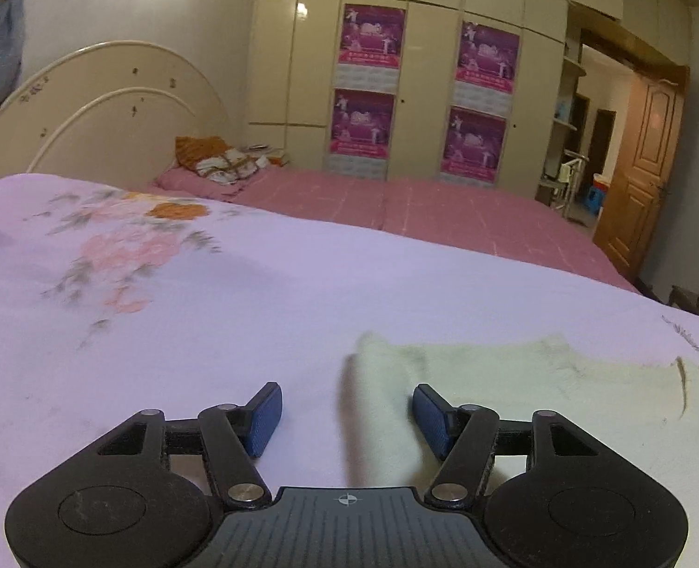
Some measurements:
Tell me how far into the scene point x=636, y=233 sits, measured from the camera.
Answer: Approx. 2179 mm
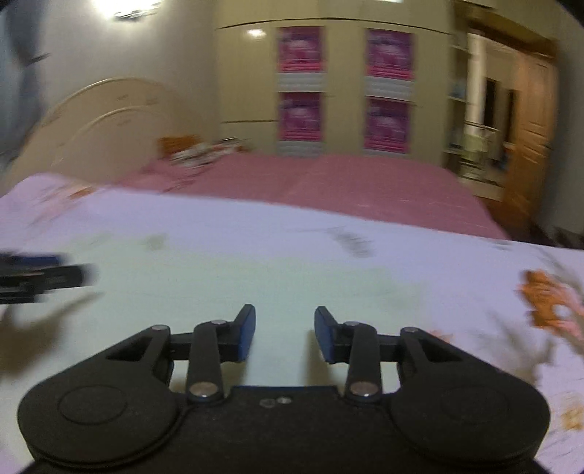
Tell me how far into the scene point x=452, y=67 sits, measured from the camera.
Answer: Approx. 1723 mm
